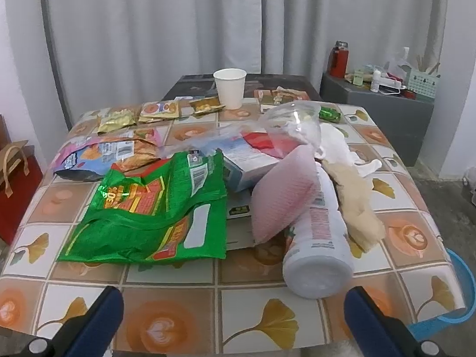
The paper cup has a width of 6.0 cm.
